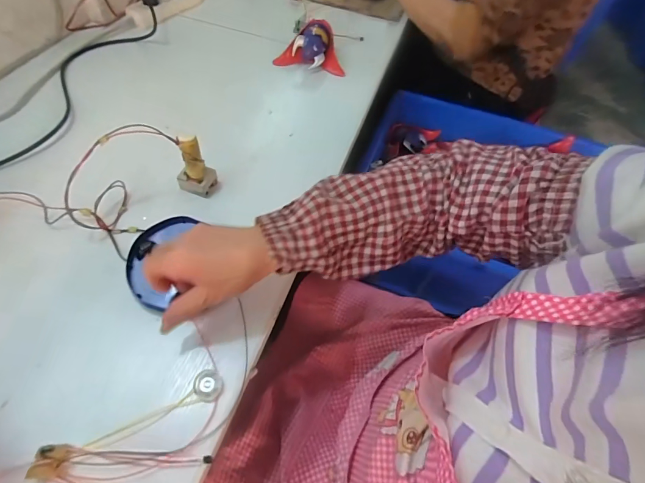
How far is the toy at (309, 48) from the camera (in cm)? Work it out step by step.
Edge pixels: (273, 61), (339, 61)
True span ≈ 12.4 cm
Span in pixels = 339 - 273 = 66 px
Focal length ≈ 360 px
Distance = focal length · true span / span in pixels = 360 · 12.4 / 66 = 67.6 cm
